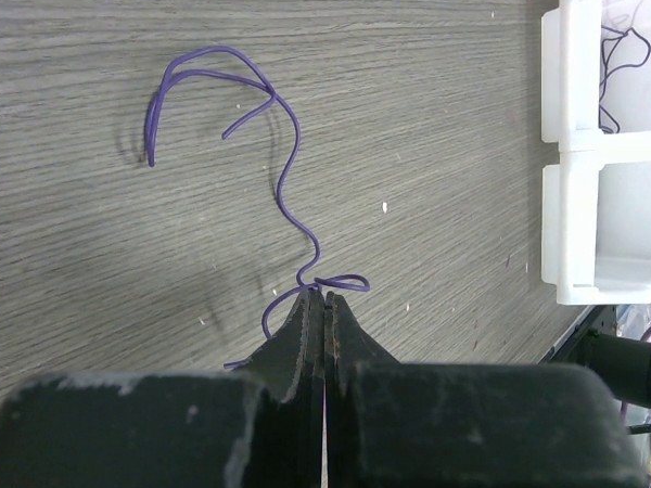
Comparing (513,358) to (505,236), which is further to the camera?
(513,358)

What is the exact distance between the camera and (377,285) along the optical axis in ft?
0.747

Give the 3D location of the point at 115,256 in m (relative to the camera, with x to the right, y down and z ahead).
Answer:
(-0.070, 0.004, 0.142)

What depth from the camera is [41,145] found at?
12.7 centimetres

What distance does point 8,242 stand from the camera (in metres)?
0.123

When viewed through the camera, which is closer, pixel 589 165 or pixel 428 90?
pixel 428 90

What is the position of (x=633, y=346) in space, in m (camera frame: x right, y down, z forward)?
(0.296, 0.099, 0.399)

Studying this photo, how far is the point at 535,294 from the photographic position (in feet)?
1.188

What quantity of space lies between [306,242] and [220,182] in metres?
0.049

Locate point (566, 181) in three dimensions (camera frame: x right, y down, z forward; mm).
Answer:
(183, -47, 319)

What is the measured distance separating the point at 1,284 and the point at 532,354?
37.6 centimetres

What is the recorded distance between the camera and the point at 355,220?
215 mm

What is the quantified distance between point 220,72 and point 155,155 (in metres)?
0.042

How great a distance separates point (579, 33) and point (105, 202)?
1.089 feet

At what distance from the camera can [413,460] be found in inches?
1.16

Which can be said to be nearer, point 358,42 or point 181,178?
point 181,178

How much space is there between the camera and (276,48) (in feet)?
0.585

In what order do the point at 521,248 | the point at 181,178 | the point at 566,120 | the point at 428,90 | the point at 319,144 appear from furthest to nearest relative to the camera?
the point at 521,248 → the point at 566,120 → the point at 428,90 → the point at 319,144 → the point at 181,178

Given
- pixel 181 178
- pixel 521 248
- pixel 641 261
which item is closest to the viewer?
pixel 181 178

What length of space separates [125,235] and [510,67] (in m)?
0.293

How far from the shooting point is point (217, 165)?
16.4 centimetres

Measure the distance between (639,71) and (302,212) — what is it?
1.346 ft

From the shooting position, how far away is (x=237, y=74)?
0.549 ft
